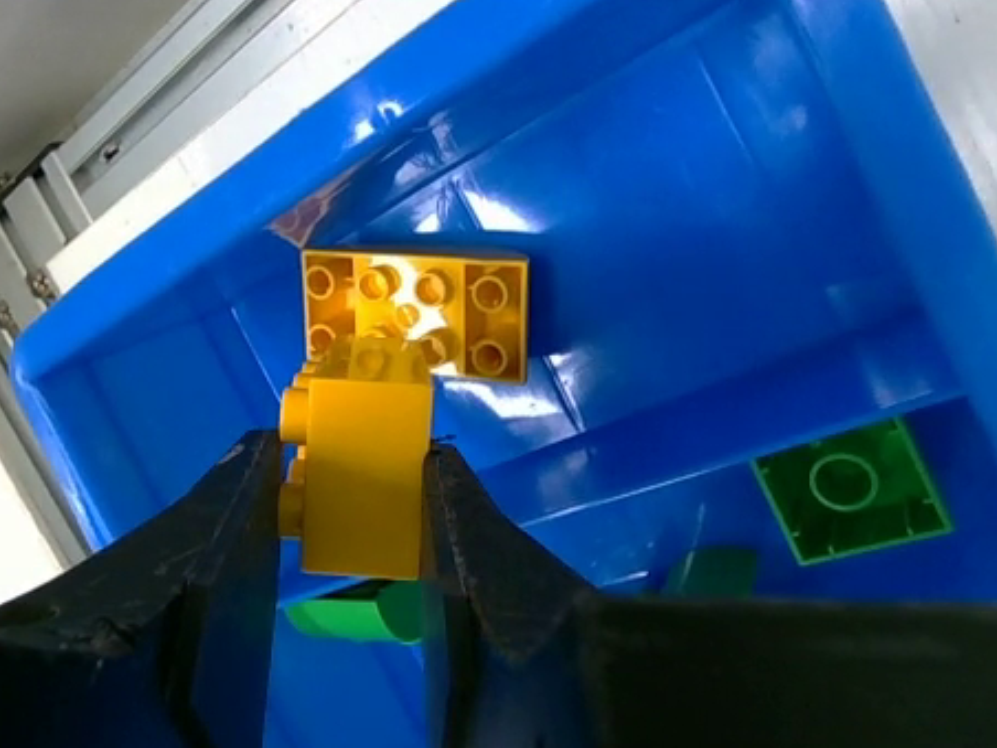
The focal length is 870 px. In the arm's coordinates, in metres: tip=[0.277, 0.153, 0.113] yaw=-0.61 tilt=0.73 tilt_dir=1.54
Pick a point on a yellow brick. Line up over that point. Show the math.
Yellow brick: pixel (365, 426)
Spot straight below the gripper: (350, 460)
Offset right in the image ≈ 0.008 m
Offset up in the image ≈ 0.011 m
Image right, in the arm's axes = (cos(yaw), sin(yaw)) = (cos(-0.61), sin(-0.61)) = (0.820, -0.573)
Image up, in the arm's axes = (-sin(yaw), cos(yaw)) = (0.573, 0.820)
Move = offset right × image right + offset up × image up = 0.008 × (0.820, -0.573) + 0.011 × (0.573, 0.820) = (0.013, 0.004) m
New position = tip + move = (0.277, 0.153) + (0.013, 0.004) = (0.290, 0.157) m
Length of the move = √(0.013² + 0.004²) = 0.014 m
Lined up to begin with (within 0.02 m)? 0.014 < 0.02, so yes
